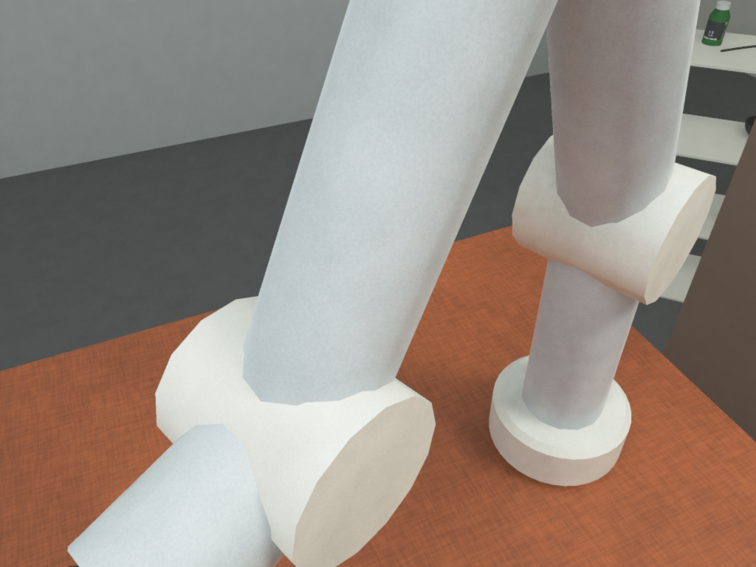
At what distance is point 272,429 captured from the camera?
181 millimetres

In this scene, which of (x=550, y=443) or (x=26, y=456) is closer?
(x=550, y=443)

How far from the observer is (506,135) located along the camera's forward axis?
270.2cm

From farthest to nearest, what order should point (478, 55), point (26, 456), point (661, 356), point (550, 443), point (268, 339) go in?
point (661, 356) → point (26, 456) → point (550, 443) → point (268, 339) → point (478, 55)

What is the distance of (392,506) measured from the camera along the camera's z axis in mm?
217

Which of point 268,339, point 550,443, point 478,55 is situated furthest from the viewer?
point 550,443

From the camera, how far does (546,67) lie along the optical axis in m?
3.176

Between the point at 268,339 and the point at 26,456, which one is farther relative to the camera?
the point at 26,456

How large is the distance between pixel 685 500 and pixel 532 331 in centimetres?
15.5

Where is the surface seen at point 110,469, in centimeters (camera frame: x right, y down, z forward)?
(-16.7, 11.6, 40.0)

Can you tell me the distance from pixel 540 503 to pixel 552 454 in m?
0.034

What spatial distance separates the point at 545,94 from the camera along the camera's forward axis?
300.7cm

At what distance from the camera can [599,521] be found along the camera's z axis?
368 mm

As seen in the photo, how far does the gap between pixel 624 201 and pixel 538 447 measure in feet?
0.546

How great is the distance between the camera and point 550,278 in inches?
12.84

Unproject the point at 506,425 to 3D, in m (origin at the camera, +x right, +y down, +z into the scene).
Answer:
(0.076, 0.085, 0.382)

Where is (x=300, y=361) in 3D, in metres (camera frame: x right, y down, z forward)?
(-0.021, 0.022, 0.178)

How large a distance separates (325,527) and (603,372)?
0.212m

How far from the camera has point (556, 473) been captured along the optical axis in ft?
1.229

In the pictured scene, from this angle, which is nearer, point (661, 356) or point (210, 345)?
point (210, 345)

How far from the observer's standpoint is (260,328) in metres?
0.185

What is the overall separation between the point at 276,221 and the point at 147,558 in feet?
6.951

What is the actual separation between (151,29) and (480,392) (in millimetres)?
2378
